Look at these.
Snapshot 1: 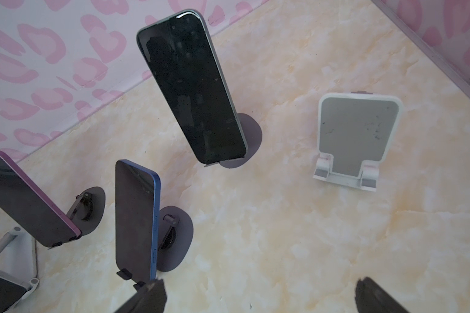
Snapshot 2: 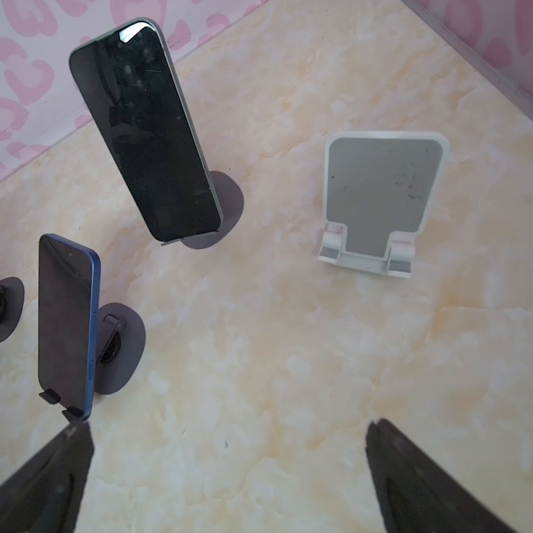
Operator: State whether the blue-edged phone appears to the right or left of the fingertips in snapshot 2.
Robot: Left.
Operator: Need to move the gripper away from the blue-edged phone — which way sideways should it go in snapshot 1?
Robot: Right.
